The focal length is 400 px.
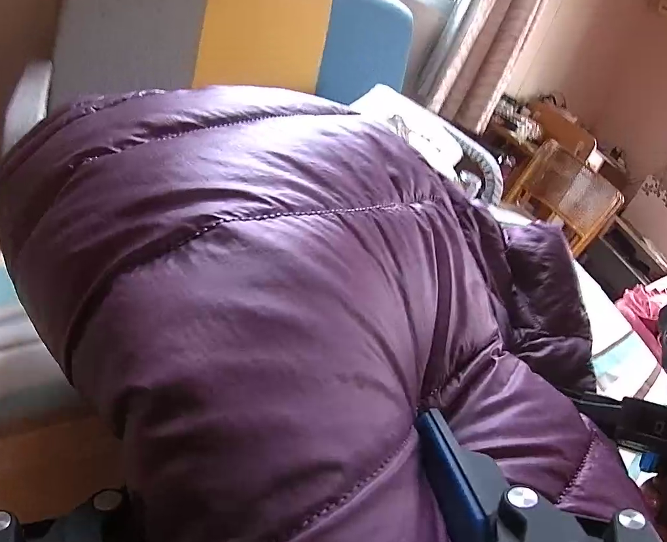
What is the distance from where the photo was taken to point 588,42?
191.0 centimetres

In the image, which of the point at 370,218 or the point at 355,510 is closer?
the point at 355,510

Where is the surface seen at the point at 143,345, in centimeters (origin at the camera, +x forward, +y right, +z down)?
(7.8, -4.1, 1.5)

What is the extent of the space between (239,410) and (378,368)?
0.038 metres

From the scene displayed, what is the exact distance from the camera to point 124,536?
67 millimetres

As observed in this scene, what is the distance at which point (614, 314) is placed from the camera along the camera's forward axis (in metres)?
0.611

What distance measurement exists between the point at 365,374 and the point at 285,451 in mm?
29

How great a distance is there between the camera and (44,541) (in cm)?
5.4

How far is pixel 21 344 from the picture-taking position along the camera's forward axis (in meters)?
0.177

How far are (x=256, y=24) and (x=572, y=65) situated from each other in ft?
6.941

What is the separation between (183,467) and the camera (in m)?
0.069

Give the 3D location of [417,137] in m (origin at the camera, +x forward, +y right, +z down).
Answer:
(1.016, 0.223, -0.358)

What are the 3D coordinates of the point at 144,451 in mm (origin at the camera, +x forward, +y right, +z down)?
(71, -39, 37)

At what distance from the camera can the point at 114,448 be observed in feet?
0.524

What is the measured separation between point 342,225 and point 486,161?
1.191 meters

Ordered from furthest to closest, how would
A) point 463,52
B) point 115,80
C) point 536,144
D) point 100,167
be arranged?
point 536,144, point 463,52, point 115,80, point 100,167

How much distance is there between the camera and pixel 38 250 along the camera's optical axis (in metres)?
0.096

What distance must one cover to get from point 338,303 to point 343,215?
32mm

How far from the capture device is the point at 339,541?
0.068 metres

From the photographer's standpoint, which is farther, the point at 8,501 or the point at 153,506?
the point at 8,501

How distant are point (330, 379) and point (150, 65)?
42.14 inches

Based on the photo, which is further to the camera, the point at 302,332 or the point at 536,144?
the point at 536,144

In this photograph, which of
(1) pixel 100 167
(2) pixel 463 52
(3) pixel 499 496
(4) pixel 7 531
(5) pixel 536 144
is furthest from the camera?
(5) pixel 536 144
